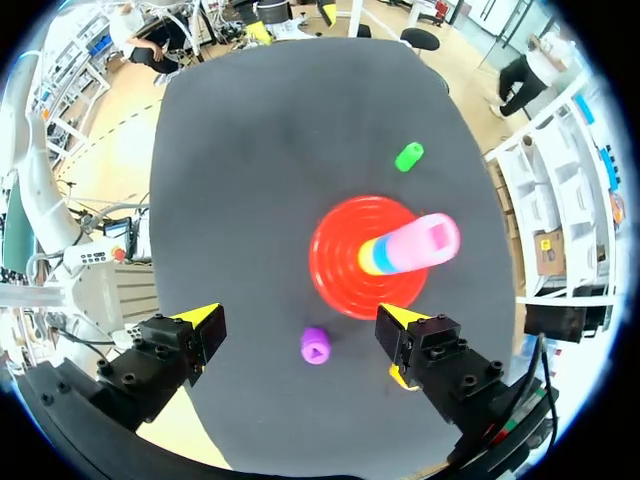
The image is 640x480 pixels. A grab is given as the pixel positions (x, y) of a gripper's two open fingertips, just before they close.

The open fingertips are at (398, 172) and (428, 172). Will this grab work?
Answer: No

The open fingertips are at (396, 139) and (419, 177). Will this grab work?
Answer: Yes

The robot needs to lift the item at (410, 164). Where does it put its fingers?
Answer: [[396, 148], [419, 167]]

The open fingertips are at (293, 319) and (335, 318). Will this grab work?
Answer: No

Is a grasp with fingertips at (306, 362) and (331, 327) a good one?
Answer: Yes

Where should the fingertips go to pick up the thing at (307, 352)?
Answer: [[295, 343], [336, 342]]

